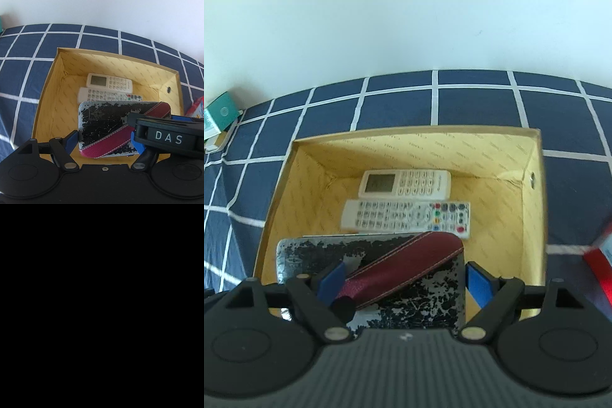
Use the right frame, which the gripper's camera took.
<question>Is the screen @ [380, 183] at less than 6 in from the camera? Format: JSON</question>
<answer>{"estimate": false}</answer>
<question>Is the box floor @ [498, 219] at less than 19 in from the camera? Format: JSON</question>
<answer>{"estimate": true}</answer>
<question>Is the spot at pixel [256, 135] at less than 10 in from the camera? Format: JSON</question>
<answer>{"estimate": false}</answer>
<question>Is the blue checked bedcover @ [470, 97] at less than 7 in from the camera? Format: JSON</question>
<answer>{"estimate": false}</answer>
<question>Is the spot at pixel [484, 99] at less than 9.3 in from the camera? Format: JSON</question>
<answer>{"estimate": false}</answer>
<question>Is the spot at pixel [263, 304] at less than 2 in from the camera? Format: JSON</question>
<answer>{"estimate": false}</answer>
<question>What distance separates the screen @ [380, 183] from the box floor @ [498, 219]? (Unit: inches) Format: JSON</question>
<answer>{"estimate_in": 6.7}</answer>
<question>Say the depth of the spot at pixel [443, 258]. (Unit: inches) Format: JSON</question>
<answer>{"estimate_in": 5.1}</answer>
